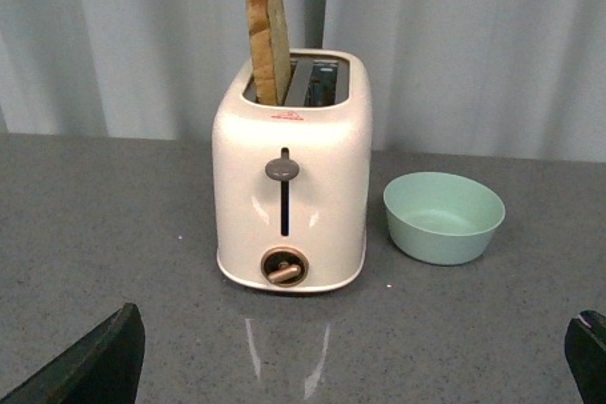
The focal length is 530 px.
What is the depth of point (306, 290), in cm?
45.2
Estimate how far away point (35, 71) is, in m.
0.713
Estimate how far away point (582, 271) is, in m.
0.516
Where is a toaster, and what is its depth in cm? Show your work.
Location: (291, 163)
Opposite edges: (213, 171), (368, 171)
Span in the image = 368 - 213 = 155 px
Actual span ≈ 12.1 cm
Distance from the camera = focal length · actual span / span in the image = 530 · 12.1 / 155 = 41.4 cm
